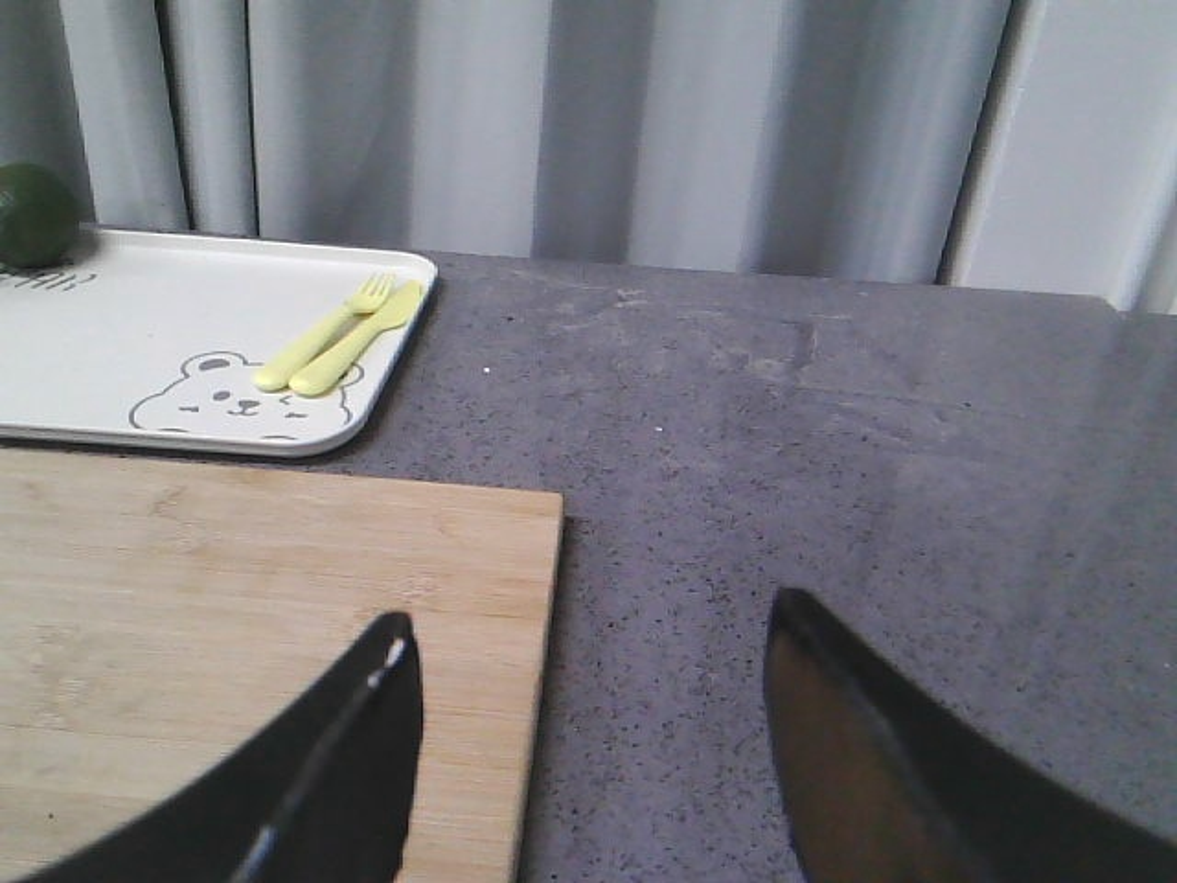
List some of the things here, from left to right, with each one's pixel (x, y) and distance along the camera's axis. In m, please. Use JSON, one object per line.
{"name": "dark green round object", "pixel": [39, 216], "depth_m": 0.614}
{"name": "white tray", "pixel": [144, 339], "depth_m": 0.560}
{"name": "wooden cutting board", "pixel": [155, 617], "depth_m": 0.343}
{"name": "yellow spoon", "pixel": [274, 374], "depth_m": 0.519}
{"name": "yellow spoon", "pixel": [326, 370], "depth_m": 0.527}

